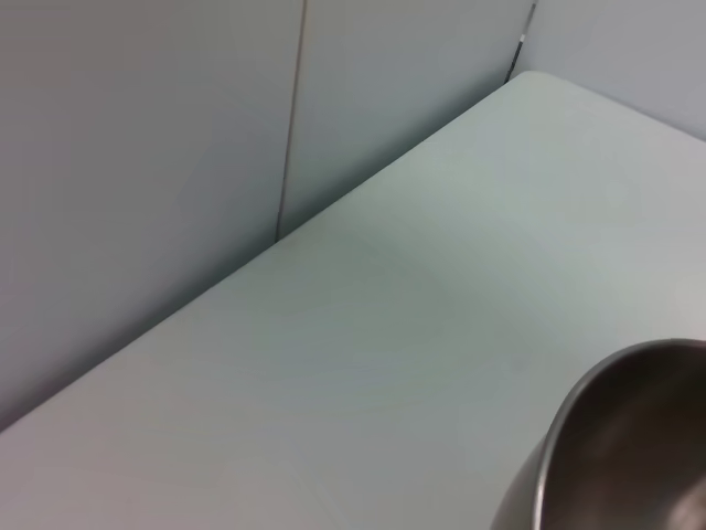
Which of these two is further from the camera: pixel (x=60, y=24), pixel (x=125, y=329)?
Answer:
Pixel (x=125, y=329)
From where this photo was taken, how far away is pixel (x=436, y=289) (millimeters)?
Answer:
460 mm
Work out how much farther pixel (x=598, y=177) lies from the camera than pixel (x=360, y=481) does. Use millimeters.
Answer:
240 mm
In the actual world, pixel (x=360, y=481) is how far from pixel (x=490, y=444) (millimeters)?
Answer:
80 mm
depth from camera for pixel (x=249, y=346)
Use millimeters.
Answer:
400 mm
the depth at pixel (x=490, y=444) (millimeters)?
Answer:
379 mm
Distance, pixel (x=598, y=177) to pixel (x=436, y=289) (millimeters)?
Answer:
225 mm
